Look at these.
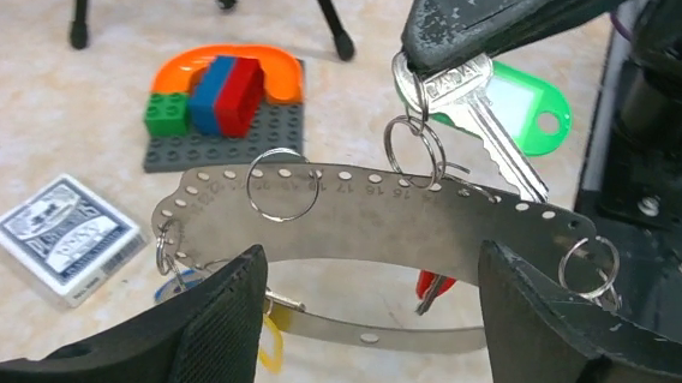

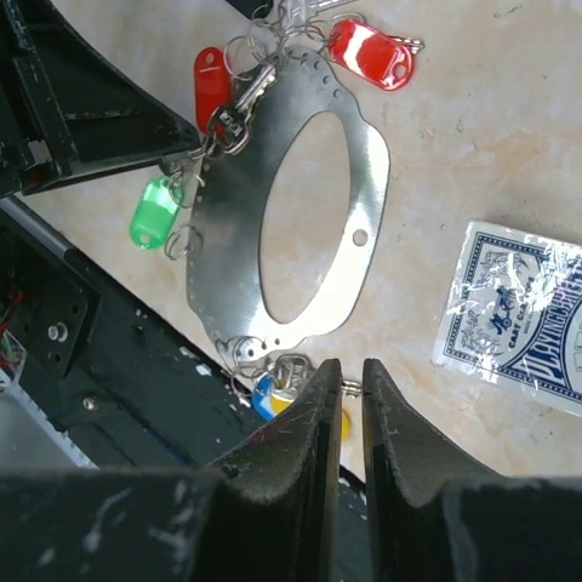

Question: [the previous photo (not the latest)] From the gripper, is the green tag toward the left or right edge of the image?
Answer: Right

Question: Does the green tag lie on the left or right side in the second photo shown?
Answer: Left

